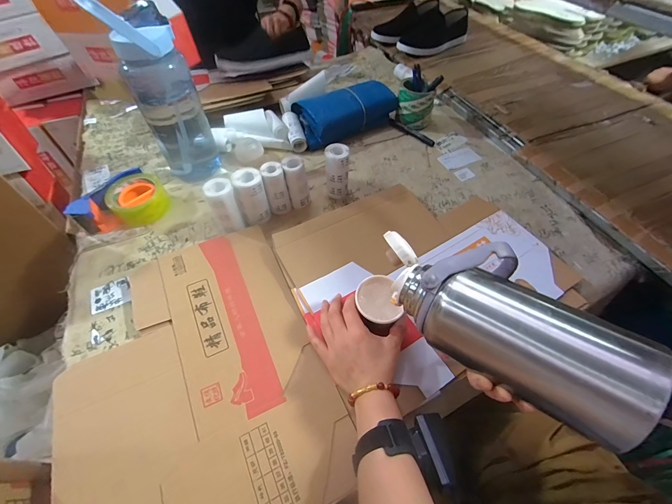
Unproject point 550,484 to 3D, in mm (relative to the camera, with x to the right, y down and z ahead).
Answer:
(310, 335, 443)

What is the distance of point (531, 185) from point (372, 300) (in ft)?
1.652

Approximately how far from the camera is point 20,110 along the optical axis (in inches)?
41.29

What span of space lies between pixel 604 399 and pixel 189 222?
25.26 inches

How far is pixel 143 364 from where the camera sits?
1.400 feet

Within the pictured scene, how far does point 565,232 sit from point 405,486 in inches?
22.89

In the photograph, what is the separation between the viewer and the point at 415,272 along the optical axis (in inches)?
13.56

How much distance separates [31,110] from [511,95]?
62.14 inches

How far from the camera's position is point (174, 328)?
1.496 ft

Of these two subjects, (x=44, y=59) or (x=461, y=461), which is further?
(x=44, y=59)

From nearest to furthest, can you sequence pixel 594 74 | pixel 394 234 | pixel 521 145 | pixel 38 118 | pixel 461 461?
1. pixel 394 234
2. pixel 461 461
3. pixel 521 145
4. pixel 594 74
5. pixel 38 118

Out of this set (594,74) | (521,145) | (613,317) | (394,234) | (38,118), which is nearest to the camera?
(394,234)

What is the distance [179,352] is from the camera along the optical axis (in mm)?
437

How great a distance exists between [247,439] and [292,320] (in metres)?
0.161

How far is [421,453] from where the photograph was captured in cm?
32.1

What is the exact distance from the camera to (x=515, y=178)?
694mm

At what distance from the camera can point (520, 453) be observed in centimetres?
48.9

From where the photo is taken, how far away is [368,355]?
392 mm

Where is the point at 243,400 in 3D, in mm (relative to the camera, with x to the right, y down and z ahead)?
(-121, 195, 403)

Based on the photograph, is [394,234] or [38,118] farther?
[38,118]

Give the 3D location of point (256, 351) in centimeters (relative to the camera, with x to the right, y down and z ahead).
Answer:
(-11.4, 14.2, 44.2)

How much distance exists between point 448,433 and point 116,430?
523 mm

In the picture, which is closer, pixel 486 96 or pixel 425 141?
pixel 425 141
